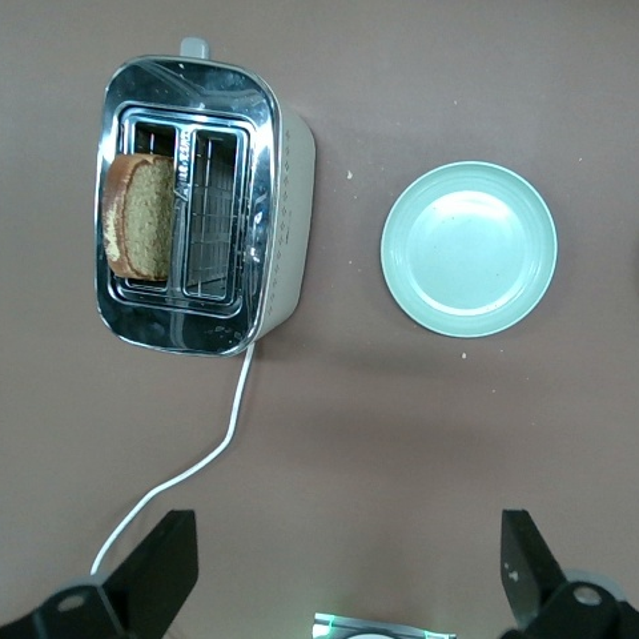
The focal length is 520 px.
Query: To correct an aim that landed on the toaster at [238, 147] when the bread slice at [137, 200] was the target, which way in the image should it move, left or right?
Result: left
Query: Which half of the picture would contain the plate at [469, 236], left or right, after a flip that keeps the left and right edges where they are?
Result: right
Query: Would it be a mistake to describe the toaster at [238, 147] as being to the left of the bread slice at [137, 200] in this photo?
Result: yes
